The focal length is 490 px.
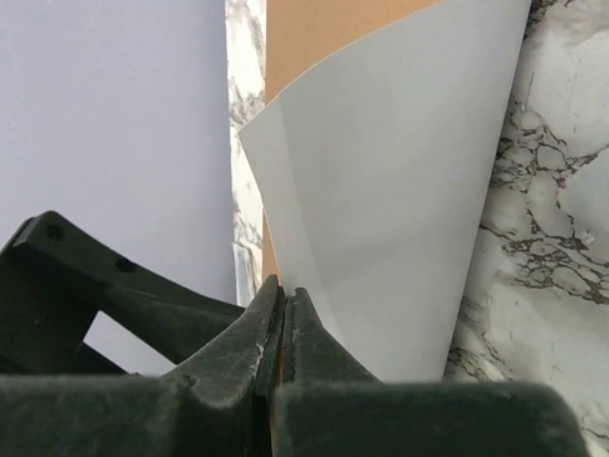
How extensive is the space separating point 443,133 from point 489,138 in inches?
1.14

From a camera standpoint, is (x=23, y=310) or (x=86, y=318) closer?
(x=23, y=310)

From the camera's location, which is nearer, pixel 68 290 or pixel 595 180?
pixel 595 180

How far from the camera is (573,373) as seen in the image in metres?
0.17

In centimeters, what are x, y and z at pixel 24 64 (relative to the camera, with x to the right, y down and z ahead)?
(-32.7, -19.1, 57.4)

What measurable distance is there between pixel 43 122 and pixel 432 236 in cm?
58.0

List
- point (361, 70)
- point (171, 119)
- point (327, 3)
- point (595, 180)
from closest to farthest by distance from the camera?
point (361, 70) < point (595, 180) < point (327, 3) < point (171, 119)

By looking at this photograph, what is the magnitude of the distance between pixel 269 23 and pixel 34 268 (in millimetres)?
311

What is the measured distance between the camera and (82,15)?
574mm

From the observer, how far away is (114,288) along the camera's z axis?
0.21 m

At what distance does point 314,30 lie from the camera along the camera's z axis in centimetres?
34.9

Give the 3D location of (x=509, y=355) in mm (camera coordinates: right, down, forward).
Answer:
(86, 54, 205)

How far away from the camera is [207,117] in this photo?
66.2cm

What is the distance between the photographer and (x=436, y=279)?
185 mm

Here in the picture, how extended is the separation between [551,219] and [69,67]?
58.7 centimetres

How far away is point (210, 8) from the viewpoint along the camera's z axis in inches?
24.08

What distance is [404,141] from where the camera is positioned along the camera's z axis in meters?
0.15

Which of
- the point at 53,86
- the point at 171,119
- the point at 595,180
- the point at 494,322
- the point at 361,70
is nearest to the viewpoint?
the point at 361,70

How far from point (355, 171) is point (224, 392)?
88 mm

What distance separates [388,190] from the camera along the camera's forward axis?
0.15 metres

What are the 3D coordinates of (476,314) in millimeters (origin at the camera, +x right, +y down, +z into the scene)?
(78, 39, 222)

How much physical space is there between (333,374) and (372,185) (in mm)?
80

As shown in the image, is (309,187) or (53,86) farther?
(53,86)
